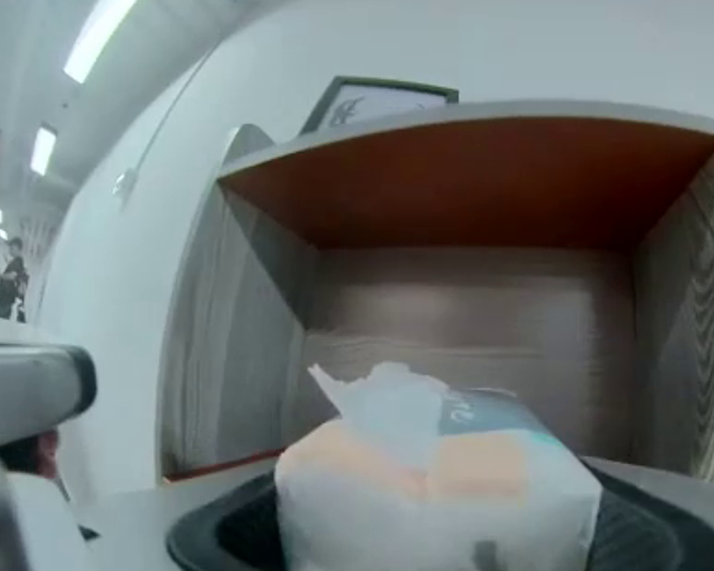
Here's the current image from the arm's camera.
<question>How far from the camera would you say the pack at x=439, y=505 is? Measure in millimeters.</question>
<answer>About 62mm</answer>
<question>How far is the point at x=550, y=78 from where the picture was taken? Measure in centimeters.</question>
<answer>About 25.4cm</answer>
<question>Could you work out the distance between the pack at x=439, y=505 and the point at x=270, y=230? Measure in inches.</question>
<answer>About 9.2in</answer>
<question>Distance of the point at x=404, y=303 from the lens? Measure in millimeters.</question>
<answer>About 239mm</answer>
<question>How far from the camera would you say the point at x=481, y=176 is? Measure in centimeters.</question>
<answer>About 14.5cm</answer>
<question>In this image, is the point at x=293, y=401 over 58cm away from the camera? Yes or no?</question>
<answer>No</answer>
